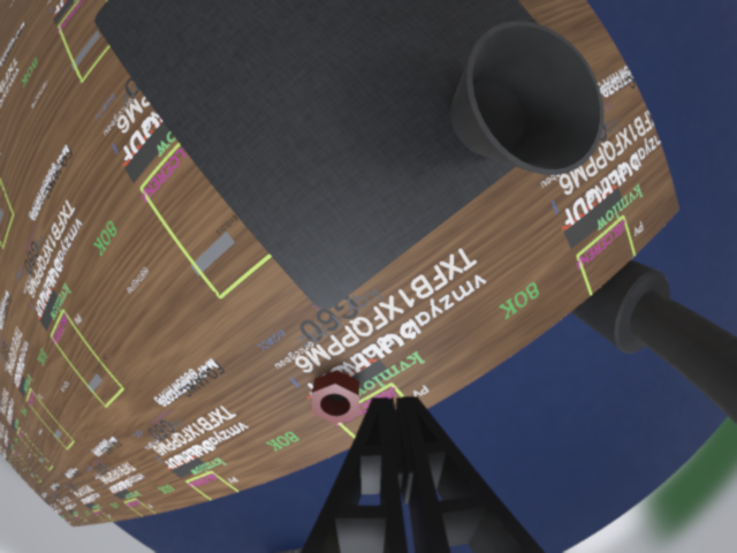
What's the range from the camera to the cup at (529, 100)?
Approximately 7.0 in.

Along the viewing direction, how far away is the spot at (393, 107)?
Estimated at 7.6 in.

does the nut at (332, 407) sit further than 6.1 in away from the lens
Yes.

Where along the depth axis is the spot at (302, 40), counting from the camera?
Depth: 7.0 in.

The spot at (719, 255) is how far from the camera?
45.4 in from the camera.

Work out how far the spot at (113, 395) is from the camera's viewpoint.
Estimated at 10.6 in.

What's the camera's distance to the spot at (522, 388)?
It's roughly 52.7 in from the lens.

